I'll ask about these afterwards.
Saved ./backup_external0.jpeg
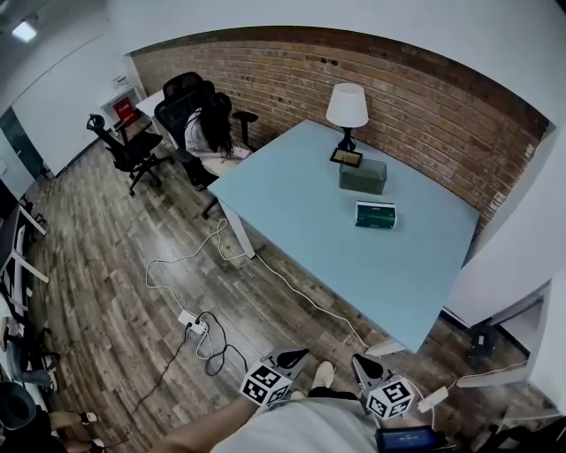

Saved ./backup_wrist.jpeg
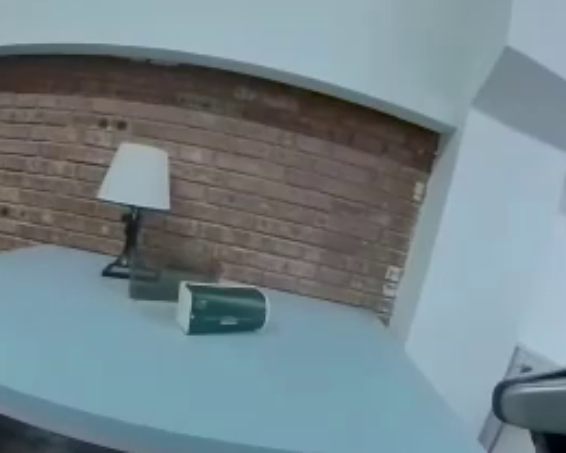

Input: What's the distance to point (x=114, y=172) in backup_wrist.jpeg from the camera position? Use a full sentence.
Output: The camera sees point (x=114, y=172) in backup_wrist.jpeg at a depth of 97.0 cm.
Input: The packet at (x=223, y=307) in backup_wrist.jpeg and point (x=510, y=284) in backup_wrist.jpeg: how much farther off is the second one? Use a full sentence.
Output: With the packet at (x=223, y=307) in backup_wrist.jpeg set to zero depth, point (x=510, y=284) in backup_wrist.jpeg sits at 26.0 cm.
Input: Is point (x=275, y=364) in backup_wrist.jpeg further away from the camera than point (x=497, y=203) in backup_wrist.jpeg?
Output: No
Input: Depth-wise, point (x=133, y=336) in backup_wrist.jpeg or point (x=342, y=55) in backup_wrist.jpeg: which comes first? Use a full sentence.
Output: Measured from the camera, the closer of point (x=133, y=336) in backup_wrist.jpeg and point (x=342, y=55) in backup_wrist.jpeg is point (x=133, y=336) in backup_wrist.jpeg.
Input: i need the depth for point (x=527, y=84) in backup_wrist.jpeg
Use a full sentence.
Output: Point (x=527, y=84) in backup_wrist.jpeg appears at a camera distance of 79.3 cm.
